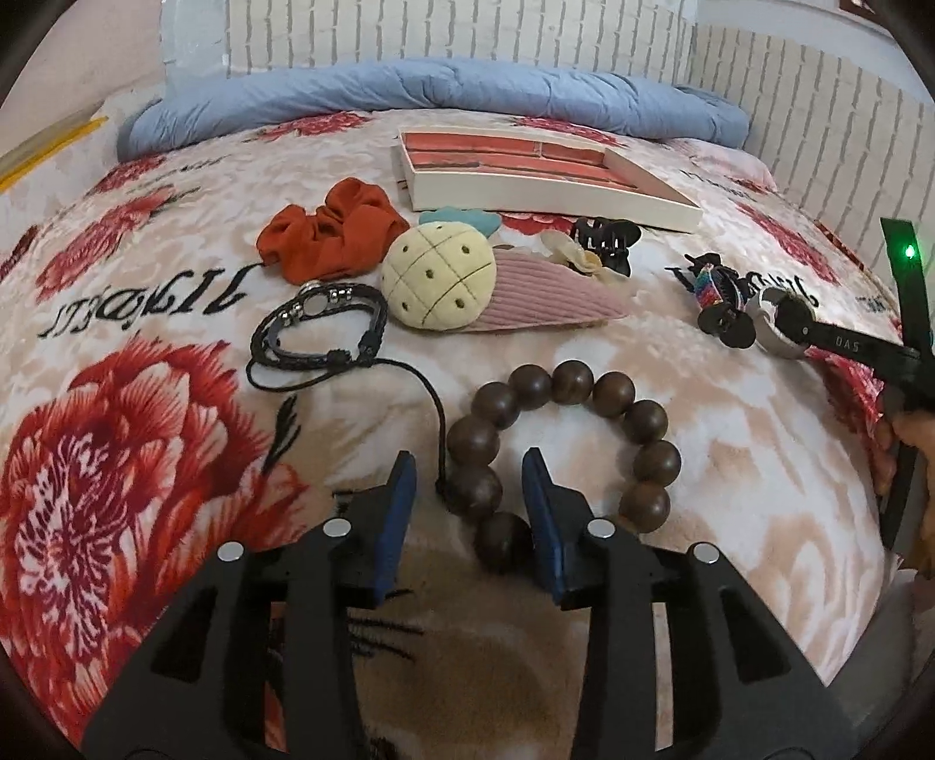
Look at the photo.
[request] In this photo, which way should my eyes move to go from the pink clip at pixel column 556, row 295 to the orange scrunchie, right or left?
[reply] left
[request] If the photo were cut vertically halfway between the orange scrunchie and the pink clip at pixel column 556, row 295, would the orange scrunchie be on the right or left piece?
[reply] left
